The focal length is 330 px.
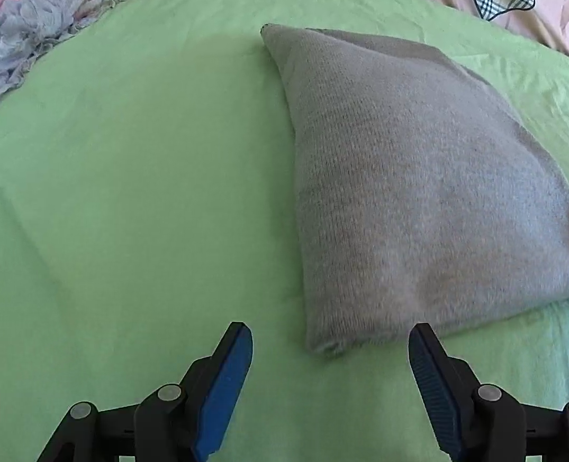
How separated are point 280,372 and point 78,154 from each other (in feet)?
0.700

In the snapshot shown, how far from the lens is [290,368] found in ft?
0.460

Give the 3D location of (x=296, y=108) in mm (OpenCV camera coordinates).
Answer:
(6, -80, 203)

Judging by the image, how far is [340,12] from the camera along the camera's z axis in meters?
0.401

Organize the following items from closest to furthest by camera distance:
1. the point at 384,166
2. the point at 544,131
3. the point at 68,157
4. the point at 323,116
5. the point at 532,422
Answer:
the point at 532,422 < the point at 384,166 < the point at 323,116 < the point at 68,157 < the point at 544,131

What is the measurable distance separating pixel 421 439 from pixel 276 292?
0.340ft

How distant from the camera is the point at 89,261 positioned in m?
0.162

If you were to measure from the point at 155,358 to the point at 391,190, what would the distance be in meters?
0.139

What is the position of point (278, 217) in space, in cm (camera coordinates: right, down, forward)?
(-0.4, -0.8, 19.3)

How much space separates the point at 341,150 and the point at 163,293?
0.115 m

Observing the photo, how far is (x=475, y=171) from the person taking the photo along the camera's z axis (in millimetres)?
170

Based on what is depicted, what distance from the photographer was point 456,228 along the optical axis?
15.5 centimetres

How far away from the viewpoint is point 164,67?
0.290m

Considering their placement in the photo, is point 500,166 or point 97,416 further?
point 500,166

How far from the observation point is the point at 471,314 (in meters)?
0.136

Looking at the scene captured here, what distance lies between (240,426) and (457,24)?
65.3 cm

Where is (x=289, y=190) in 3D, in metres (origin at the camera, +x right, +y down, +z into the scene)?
(0.003, -0.026, 0.207)

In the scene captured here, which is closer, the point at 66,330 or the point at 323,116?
the point at 66,330

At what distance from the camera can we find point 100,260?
16.3 cm

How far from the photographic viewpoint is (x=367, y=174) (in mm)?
151

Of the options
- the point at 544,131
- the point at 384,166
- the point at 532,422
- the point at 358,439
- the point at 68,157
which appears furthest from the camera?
the point at 544,131

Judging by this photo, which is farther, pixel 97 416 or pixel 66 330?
pixel 66 330

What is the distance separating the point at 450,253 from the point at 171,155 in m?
0.190
